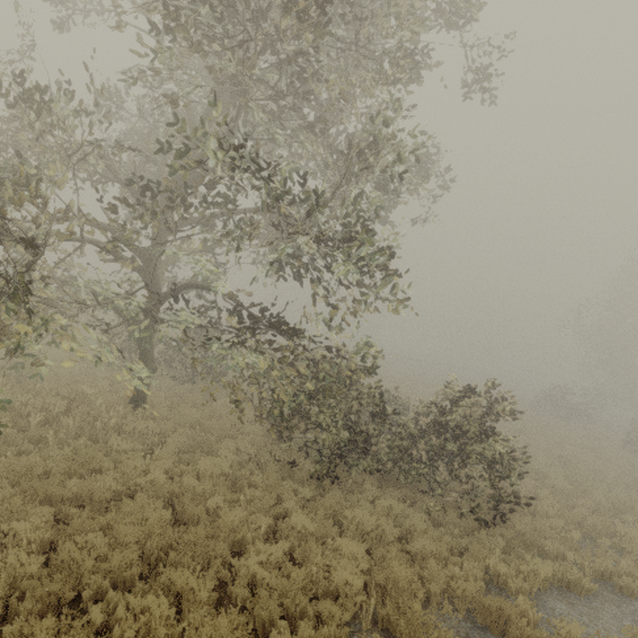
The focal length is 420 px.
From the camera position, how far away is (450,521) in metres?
10.6

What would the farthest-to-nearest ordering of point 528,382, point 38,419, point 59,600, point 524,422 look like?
point 528,382, point 524,422, point 38,419, point 59,600

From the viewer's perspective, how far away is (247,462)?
1145cm

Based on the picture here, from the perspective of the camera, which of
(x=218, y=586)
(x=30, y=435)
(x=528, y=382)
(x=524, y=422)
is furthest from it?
(x=528, y=382)

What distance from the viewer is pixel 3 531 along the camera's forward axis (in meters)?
6.43

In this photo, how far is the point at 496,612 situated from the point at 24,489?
8469 mm

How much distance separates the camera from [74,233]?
7282 mm

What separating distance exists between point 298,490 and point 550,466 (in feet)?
44.3

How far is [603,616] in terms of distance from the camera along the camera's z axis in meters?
8.62

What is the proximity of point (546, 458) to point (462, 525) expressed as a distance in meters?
11.9

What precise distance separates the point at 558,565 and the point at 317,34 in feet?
37.4

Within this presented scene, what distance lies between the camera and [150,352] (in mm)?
12341

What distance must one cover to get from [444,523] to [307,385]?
16.4ft

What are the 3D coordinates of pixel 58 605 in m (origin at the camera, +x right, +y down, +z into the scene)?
(-3.40, 3.74, 5.19)

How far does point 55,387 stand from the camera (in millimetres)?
12181

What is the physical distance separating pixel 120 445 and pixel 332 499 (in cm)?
537

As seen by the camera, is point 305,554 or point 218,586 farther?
point 305,554

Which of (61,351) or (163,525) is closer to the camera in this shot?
(163,525)

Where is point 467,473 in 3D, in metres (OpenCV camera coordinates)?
(3.85, 4.06, 11.24)

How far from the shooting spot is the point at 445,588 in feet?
26.6

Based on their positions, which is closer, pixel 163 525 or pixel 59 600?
pixel 59 600

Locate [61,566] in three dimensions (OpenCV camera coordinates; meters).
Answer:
(-3.60, 3.45, 5.56)
